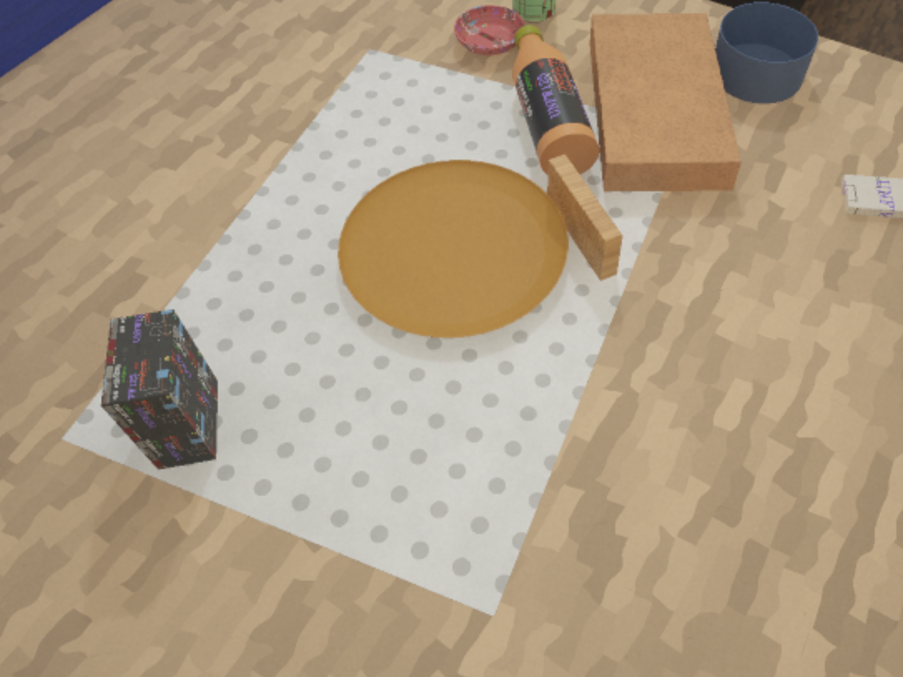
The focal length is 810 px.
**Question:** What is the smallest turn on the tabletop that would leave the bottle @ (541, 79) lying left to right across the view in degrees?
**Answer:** 81

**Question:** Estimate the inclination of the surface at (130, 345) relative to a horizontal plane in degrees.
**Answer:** 0

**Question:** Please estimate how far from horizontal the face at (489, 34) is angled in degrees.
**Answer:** 0

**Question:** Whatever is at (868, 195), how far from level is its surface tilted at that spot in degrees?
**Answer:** 0

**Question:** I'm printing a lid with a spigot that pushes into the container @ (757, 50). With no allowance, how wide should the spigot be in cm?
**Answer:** 10

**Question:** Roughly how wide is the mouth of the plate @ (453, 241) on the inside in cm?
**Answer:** 21

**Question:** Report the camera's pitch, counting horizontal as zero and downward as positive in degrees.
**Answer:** 57

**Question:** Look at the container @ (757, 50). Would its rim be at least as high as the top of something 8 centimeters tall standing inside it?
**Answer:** no

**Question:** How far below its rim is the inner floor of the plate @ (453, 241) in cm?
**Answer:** 1

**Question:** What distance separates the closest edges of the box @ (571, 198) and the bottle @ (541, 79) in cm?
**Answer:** 2

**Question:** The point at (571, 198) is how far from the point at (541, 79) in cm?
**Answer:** 16

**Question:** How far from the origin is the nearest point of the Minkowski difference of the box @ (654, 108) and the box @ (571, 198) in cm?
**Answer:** 4

